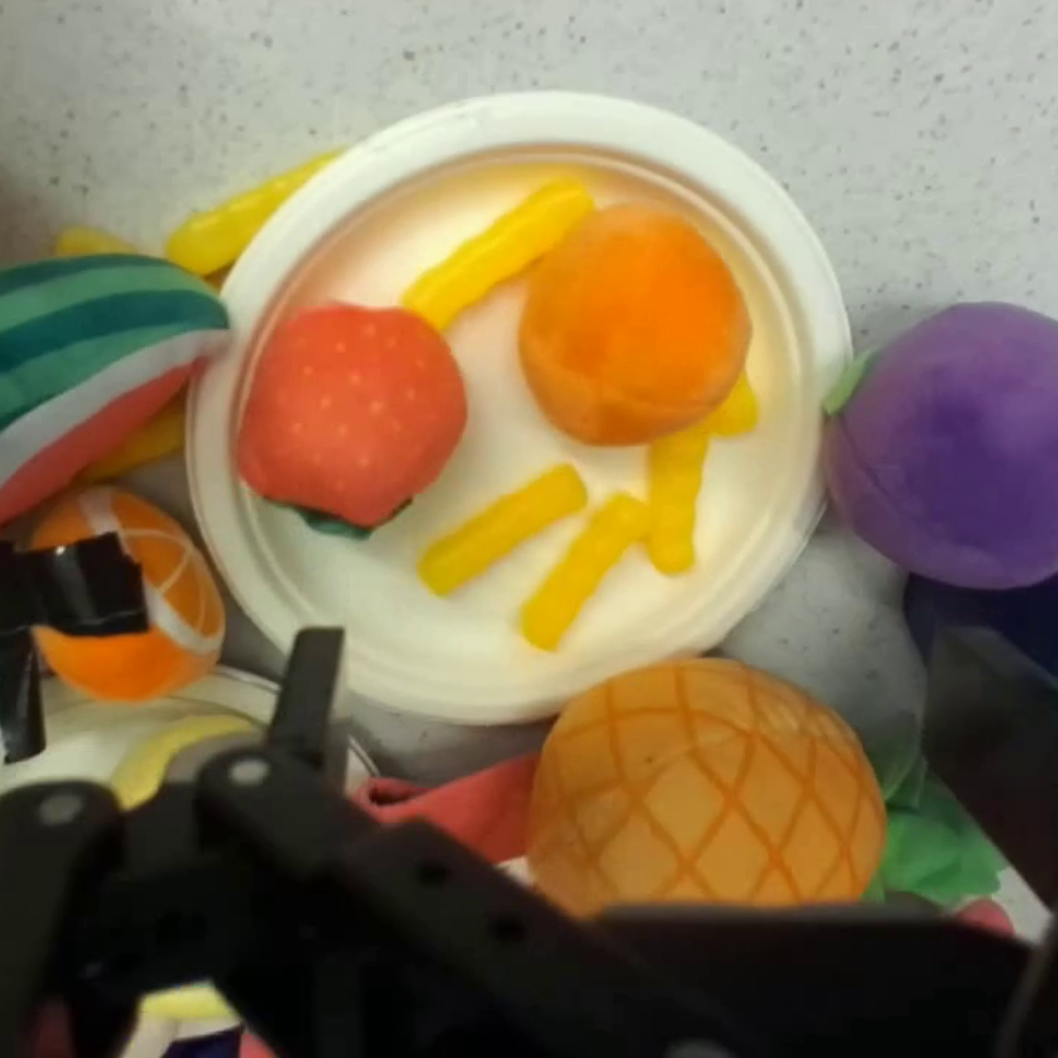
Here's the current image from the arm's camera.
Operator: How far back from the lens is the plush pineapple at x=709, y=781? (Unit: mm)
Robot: 269 millimetres
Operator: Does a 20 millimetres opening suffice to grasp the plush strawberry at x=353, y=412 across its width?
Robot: no
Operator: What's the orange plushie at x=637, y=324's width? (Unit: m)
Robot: 0.053 metres
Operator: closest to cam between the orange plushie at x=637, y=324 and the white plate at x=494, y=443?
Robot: the orange plushie
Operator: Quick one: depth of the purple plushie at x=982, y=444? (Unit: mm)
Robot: 244 millimetres
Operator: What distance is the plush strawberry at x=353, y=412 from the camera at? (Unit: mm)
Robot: 242 millimetres
